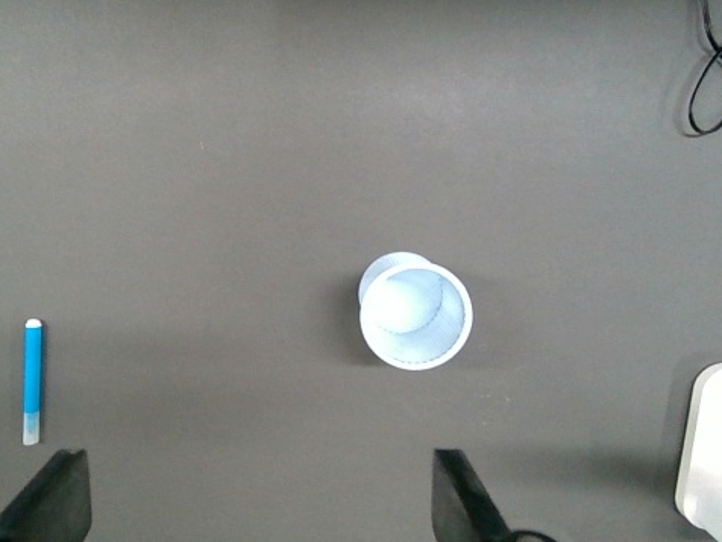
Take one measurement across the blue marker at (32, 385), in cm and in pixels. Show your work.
True span ≈ 13.6 cm
Opposite edges: (31, 444), (34, 319)
Span in pixels = √((34 - 31)² + (444 - 319)²) = 125 px
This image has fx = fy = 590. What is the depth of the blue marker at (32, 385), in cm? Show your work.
Distance from the camera = focal length · true span / span in pixels = 590 · 13.6 / 125 = 64.2 cm
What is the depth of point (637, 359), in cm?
57.2
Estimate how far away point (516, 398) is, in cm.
58.5
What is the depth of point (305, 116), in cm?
55.5
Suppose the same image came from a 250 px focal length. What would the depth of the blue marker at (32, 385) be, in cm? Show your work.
Distance from the camera = focal length · true span / span in pixels = 250 · 13.6 / 125 = 27.2 cm
